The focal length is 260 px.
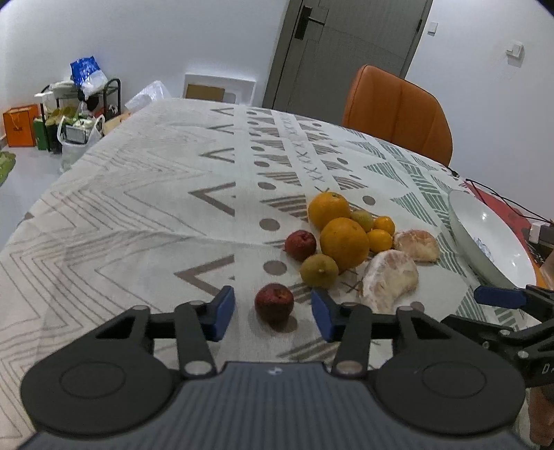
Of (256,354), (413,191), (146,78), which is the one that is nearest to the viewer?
(256,354)

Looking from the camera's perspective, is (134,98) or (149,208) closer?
(149,208)

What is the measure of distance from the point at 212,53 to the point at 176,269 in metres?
1.627

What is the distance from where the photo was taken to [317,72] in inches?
55.96

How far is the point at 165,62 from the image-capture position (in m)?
1.286

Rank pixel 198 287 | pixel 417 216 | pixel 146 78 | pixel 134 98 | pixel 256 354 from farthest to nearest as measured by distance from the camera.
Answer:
pixel 146 78 > pixel 134 98 > pixel 417 216 > pixel 198 287 > pixel 256 354

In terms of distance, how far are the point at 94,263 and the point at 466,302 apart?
35.6 centimetres

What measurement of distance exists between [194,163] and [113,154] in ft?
0.344

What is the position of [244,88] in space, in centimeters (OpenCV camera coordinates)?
(-19.5, -91.6, 146.4)

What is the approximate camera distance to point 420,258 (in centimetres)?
24.4

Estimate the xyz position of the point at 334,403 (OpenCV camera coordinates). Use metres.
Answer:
(0.013, 0.038, 0.047)

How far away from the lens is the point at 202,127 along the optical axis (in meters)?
0.346

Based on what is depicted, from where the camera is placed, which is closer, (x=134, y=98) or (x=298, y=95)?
(x=134, y=98)

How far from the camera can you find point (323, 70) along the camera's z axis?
4.637 feet

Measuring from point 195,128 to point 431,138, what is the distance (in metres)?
0.818

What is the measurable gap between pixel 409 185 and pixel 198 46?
1545 mm

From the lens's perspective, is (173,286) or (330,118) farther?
(330,118)

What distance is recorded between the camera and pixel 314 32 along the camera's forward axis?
4.034 feet

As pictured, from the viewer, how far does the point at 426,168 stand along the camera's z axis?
46.1 cm

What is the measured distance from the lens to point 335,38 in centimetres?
125.4

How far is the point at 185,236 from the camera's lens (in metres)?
0.196

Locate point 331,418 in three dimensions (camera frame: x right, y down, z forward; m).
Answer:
(0.012, 0.039, 0.042)

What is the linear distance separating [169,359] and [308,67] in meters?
1.717
